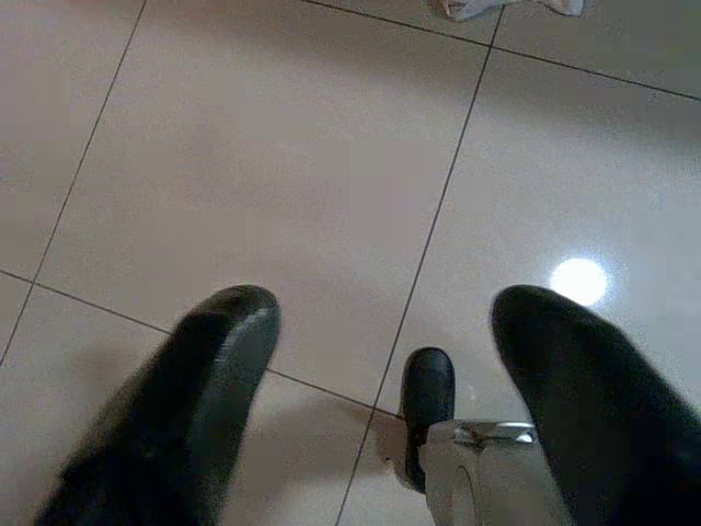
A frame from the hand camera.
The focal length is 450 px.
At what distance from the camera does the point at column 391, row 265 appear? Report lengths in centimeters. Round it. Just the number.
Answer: 63
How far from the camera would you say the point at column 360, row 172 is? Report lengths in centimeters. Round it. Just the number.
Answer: 65
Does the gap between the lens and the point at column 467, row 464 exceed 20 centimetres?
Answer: yes
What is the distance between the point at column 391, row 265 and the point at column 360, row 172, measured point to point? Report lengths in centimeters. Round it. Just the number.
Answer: 14
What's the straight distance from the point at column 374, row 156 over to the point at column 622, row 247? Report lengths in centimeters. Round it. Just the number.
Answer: 37
